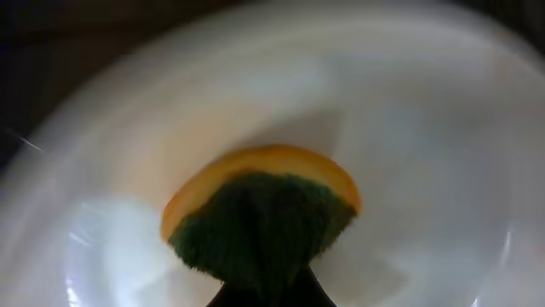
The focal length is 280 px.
Q1. Depth reading at the sponge located at (x=259, y=223)?
A1. Somewhere near 77mm.

Q2. What's the depth of the point at (x=142, y=129) in this frame?
A2. Approximately 79mm.

Q3. What's the distance from my viewpoint to the point at (x=486, y=230)?
A3. About 120mm.

